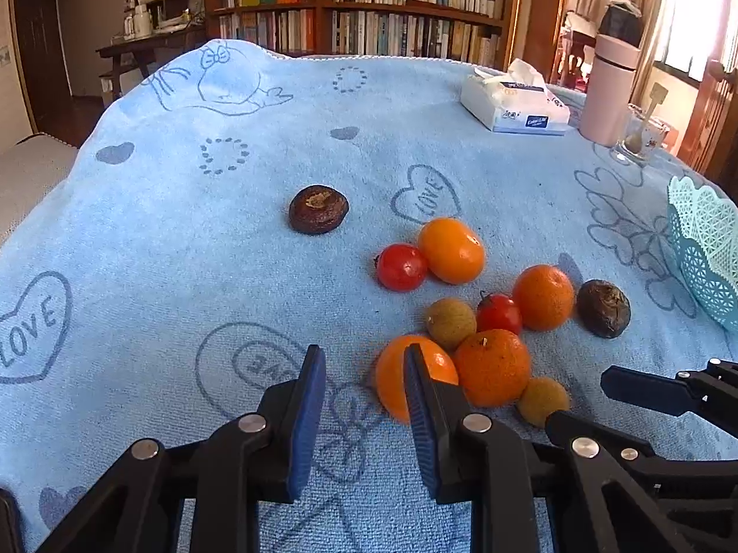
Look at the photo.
- Suppose the arm on whichever side of the frame is closer handles the pink cylinder at <616, 57>. Is that the left-side arm?
= no
- Suppose the photo fades out column by column, beginning on the left. Is the pink cylinder at <616, 57> gone before the middle of the picture?
= no
- Which horizontal direction in the image must a gripper holding the small brown fruit at <316, 211> go to deliver it to the round orange at <453, 253>, left or right?
= right
- Turning the picture a quarter turn clockwise, is the round orange at <453, 253> then above or below the small brown fruit at <316, 211>?
= below
